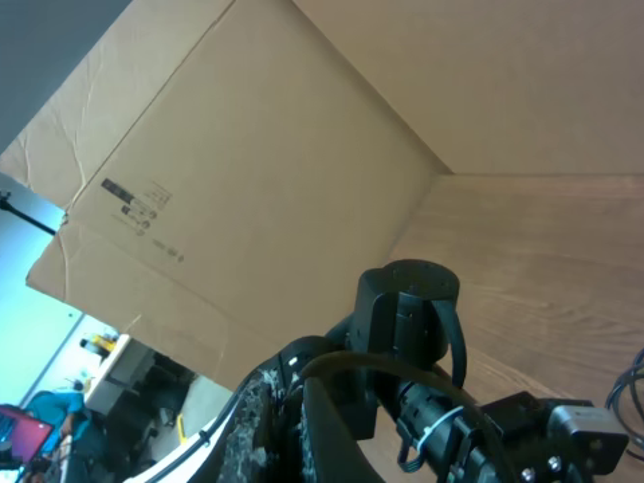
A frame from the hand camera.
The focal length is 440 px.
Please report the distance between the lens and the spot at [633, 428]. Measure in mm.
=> Roughly 546 mm from the viewpoint.
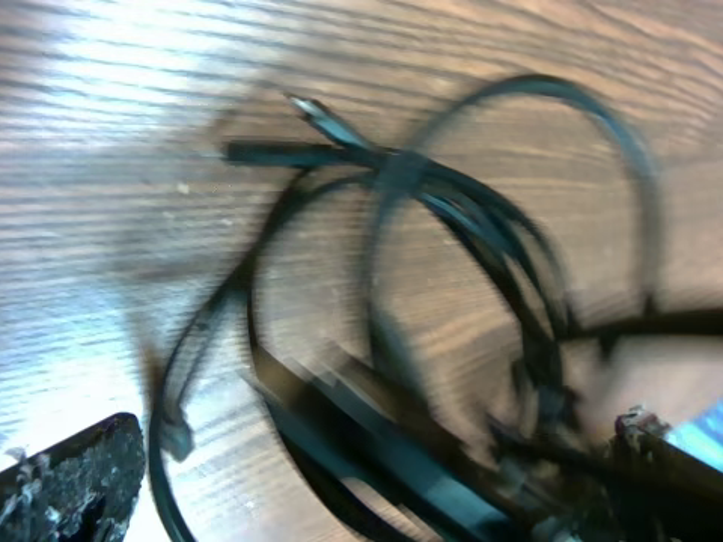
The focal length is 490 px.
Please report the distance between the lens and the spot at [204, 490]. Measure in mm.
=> Roughly 223 mm from the viewpoint.
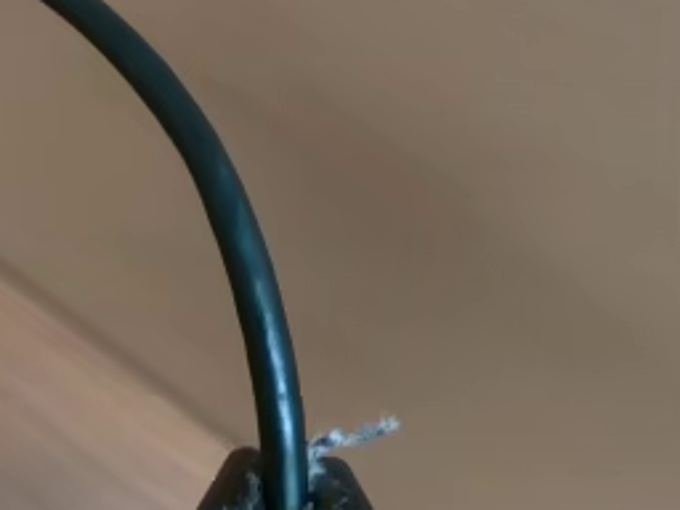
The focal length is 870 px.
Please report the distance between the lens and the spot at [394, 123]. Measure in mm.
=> Roughly 286 mm from the viewpoint.
